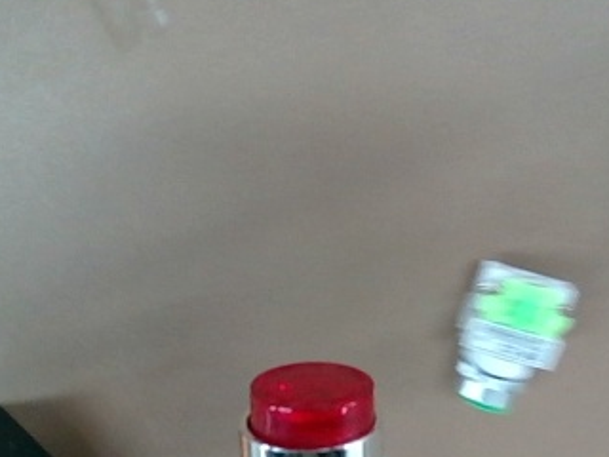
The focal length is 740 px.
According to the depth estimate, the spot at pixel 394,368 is 343 mm from the camera.
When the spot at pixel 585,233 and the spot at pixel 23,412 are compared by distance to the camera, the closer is the spot at pixel 585,233.
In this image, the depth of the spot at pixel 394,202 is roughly 319 mm.
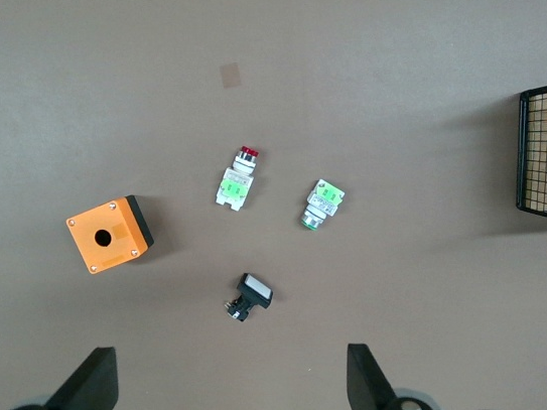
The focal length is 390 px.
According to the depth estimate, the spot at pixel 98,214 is 474 mm from the camera.
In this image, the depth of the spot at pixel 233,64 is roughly 507 mm.
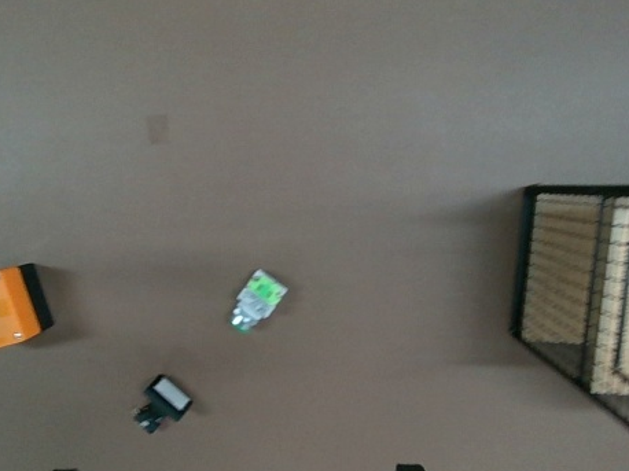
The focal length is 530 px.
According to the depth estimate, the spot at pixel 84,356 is 585 mm from the camera.
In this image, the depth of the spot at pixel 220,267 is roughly 571 mm.
